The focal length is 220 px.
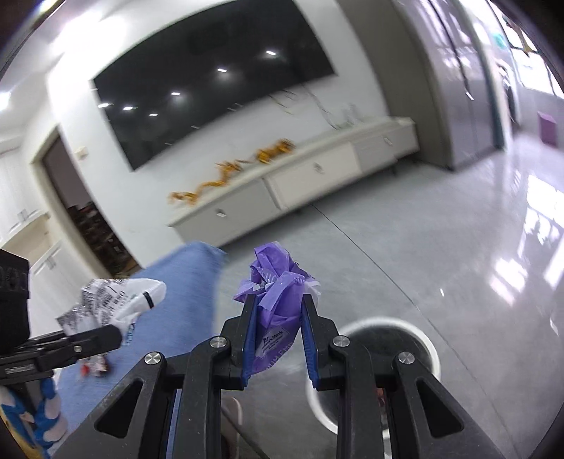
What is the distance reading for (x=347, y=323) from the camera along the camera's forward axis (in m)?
0.708

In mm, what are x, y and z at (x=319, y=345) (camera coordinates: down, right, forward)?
(43, 18, 86)

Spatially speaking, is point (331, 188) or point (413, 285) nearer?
point (413, 285)

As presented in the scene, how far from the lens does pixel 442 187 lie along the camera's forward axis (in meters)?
1.053

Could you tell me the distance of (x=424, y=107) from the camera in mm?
995

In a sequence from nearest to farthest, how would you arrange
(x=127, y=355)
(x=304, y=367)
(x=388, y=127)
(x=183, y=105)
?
(x=127, y=355) < (x=304, y=367) < (x=183, y=105) < (x=388, y=127)

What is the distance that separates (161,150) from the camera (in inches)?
45.98

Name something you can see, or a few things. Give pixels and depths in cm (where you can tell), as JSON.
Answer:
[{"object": "white wrapper", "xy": [116, 304], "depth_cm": 12.6}, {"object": "large dark screen", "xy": [212, 81], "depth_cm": 102.9}, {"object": "crumpled purple wrapper", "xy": [275, 282]}]

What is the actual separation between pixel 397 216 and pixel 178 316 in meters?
1.115

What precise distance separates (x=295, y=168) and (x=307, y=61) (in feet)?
2.674

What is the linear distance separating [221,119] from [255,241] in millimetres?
862

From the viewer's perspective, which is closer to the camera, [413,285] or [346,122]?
[413,285]

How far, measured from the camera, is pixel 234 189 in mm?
1192

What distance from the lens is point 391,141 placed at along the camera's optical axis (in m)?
1.229

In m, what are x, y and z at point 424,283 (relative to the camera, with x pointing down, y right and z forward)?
(0.139, 0.552, 0.675)

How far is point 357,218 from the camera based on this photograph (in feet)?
3.866

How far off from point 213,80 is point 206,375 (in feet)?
4.938

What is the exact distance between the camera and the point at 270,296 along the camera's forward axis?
112 mm
